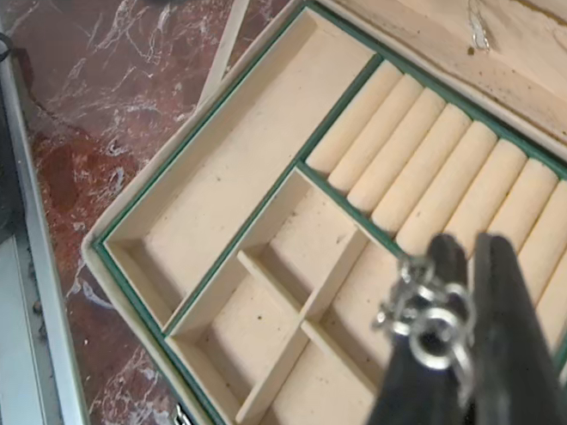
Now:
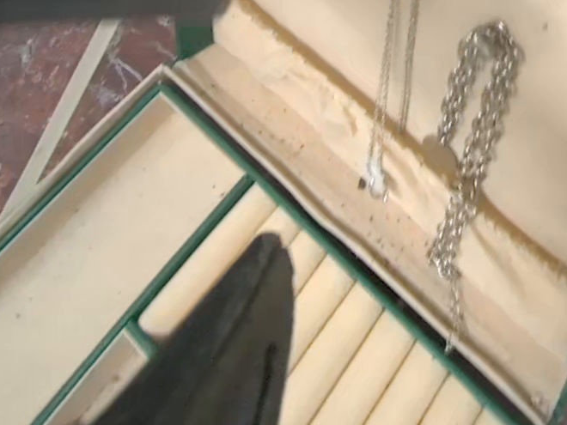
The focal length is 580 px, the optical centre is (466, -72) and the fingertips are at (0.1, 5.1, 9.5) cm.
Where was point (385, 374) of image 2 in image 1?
[506, 181]
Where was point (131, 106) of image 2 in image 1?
[285, 19]
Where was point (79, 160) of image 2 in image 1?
[250, 61]
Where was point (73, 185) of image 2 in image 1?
[248, 80]
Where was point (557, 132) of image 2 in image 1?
out of view
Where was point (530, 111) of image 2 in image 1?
out of view
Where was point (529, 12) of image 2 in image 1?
out of view
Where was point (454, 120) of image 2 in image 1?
out of view
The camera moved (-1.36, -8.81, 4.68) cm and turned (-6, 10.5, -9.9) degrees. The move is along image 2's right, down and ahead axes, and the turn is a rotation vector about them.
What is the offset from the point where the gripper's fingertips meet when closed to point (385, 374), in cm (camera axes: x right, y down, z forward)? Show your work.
Same point in image 1: (506, 181)
Lens distortion: small
With the camera's turn undone = (506, 181) rotated by (6, -10.5, 9.9) degrees = (362, 108)
Disparity in y = 108 - 374 = -266 px
Pixels from centre = 108 - (-72) = 180 px
Depth = (focal length * move down - pixels from centre * move ahead) / disparity = (580 * (-8.81) - 180 * 4.68) / (-266) = (-5109.8 - 842.4) / (-266) = -5952.2 / (-266) = 22.4 cm
Right of the camera ≈ -3.1 cm
Down from the camera ≈ 16.1 cm
Offset = (right, down, depth) - fingertips = (-3.1, 16.1, 22.4) - (0.1, 5.1, 9.5) = (-3.2, 11.0, 12.9) cm
Between the fingers? no
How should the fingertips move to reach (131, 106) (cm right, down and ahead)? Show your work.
Same point in image 1: (285, 19)
Lens distortion: small
With the camera's turn undone = (285, 19) rotated by (6, -10.5, 9.9) degrees = (153, -82)
Disparity in y = -82 - 106 = -188 px
Pixels from centre = -82 - (-72) = -10 px
Depth = (focal length * move down - pixels from centre * move ahead) / disparity = (580 * (-8.81) - (-10) * 4.68) / (-188) = (-5109.8 - (-46.8)) / (-188) = -5063 / (-188) = 26.9 cm
Right of the camera ≈ -15.5 cm
Down from the camera ≈ 7.7 cm
Offset = (right, down, depth) - fingertips = (-15.5, 7.7, 26.9) - (0.1, 5.1, 9.5) = (-15.6, 2.6, 17.4) cm
Between the fingers? no
